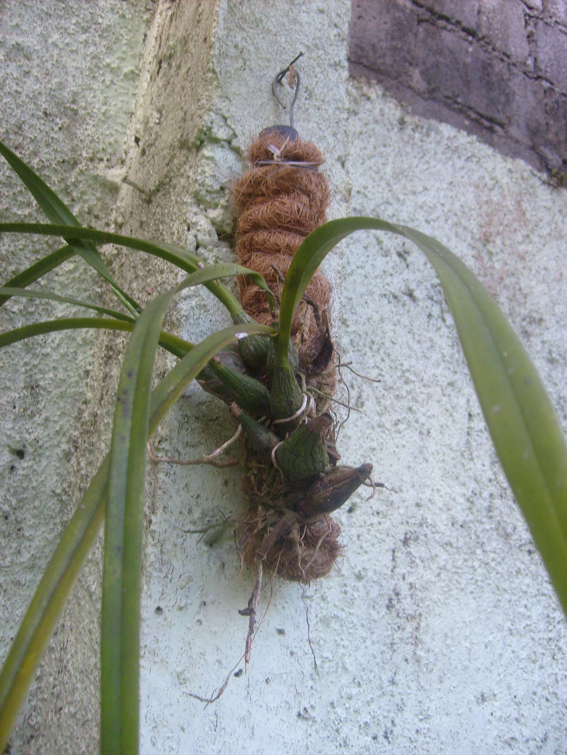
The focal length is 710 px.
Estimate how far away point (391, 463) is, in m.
0.589
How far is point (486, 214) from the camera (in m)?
0.729
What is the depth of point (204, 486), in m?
0.474
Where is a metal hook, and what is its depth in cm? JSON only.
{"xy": [296, 91], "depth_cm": 55.5}
